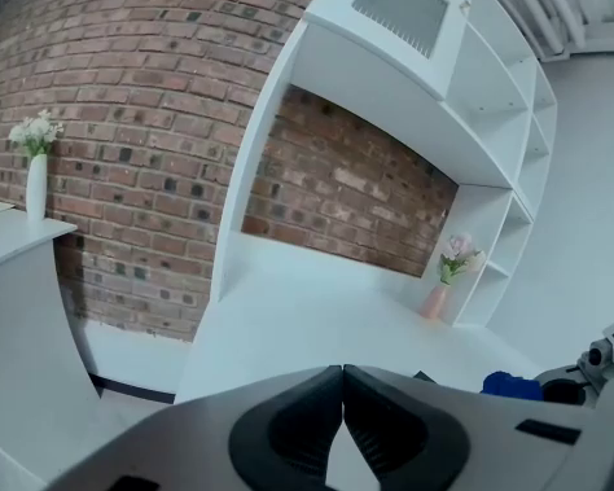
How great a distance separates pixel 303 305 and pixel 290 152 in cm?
44.1

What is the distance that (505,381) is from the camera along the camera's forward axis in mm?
96

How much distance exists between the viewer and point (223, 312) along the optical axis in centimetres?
31.9

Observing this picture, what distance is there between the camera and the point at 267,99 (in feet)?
0.860

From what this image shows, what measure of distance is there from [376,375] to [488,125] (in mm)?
927

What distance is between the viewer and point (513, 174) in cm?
40.1

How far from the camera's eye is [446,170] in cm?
57.8

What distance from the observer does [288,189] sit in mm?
604

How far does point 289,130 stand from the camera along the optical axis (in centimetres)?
55.4

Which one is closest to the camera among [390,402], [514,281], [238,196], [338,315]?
[390,402]

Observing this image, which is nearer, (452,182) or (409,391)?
(409,391)

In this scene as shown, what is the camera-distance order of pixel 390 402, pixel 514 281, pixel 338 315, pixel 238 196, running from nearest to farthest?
pixel 390 402 < pixel 238 196 < pixel 338 315 < pixel 514 281

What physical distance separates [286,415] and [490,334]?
0.893m

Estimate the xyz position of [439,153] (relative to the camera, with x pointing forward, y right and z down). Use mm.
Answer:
(495, 394, -297)

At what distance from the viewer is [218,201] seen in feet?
1.877

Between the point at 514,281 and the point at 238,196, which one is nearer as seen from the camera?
the point at 238,196

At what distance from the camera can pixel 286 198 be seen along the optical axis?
2.006ft

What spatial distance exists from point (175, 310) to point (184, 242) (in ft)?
0.831

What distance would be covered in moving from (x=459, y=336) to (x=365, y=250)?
17.46 inches

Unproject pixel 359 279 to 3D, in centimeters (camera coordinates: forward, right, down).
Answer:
(64.8, 17.9, 11.6)

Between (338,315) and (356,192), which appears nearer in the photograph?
(338,315)

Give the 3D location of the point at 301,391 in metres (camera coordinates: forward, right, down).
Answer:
(0.073, -0.005, 0.064)

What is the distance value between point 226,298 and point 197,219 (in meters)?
0.328
